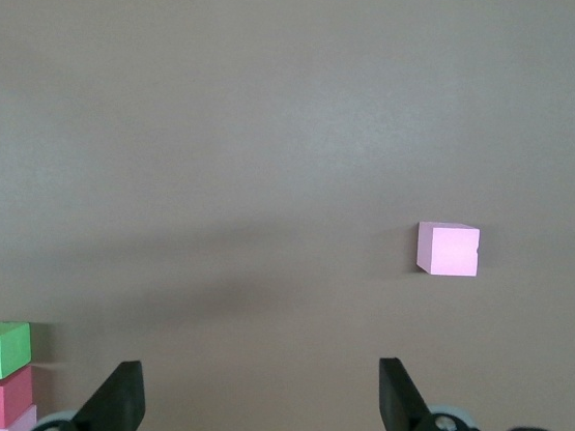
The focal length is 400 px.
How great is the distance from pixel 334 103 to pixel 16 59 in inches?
17.18

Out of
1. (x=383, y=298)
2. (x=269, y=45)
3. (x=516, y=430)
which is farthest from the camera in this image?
(x=383, y=298)

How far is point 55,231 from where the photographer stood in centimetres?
56.8

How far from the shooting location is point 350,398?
588mm

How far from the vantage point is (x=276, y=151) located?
553mm

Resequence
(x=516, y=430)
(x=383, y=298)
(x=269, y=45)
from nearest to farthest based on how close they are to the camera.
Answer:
(x=516, y=430), (x=269, y=45), (x=383, y=298)

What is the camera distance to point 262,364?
58.4 cm

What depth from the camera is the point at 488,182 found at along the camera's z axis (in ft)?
1.82

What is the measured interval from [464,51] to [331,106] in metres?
0.19

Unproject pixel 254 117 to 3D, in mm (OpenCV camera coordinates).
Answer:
(-45, -134, 548)

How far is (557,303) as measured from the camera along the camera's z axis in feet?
1.87

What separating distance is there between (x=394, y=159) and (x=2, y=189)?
0.55 meters

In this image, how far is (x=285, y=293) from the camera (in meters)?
0.57

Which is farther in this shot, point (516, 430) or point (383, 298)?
point (383, 298)

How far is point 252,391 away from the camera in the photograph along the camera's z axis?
58.9cm

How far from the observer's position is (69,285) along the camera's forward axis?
575 millimetres

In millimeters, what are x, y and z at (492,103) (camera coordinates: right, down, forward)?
(280, -153, 542)

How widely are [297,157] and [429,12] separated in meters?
0.26

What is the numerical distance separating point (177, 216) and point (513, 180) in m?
0.47

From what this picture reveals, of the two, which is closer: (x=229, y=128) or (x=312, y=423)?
(x=229, y=128)

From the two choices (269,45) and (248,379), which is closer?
(269,45)

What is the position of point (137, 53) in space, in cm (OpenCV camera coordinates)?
(-20.3, -21.9, 54.1)

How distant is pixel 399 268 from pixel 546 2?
40.6 centimetres
